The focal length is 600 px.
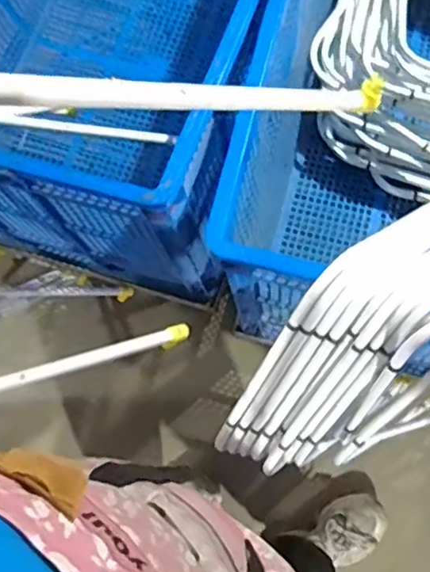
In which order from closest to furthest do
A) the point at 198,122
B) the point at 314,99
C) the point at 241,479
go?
the point at 314,99 < the point at 198,122 < the point at 241,479

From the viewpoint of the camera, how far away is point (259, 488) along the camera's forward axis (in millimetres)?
1369

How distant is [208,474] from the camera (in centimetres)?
137.1

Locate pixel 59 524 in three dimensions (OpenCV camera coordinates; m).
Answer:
(-0.068, 0.107, 0.276)

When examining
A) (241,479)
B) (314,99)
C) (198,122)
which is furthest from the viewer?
(241,479)

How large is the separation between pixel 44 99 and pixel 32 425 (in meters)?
1.152

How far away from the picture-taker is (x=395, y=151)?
1.303 metres

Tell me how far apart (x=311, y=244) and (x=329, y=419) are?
613mm

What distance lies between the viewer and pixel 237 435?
3.165 feet

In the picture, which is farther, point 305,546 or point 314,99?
point 305,546

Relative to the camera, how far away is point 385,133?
1.308 metres

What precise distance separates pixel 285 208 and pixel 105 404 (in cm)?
63.4

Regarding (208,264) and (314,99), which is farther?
(208,264)

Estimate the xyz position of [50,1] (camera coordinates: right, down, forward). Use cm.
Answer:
(-41.5, -73.5, 167.7)

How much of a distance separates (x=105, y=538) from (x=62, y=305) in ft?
4.273

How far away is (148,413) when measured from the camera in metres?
1.443

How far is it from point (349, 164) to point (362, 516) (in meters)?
0.795

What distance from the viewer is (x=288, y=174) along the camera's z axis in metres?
1.422

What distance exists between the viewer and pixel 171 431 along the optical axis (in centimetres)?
142.3

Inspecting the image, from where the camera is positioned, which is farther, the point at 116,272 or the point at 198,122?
the point at 116,272

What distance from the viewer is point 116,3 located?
1689 millimetres

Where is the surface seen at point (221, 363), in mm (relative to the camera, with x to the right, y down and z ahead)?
(21, 191, 1462)

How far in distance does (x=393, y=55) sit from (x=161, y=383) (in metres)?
0.918
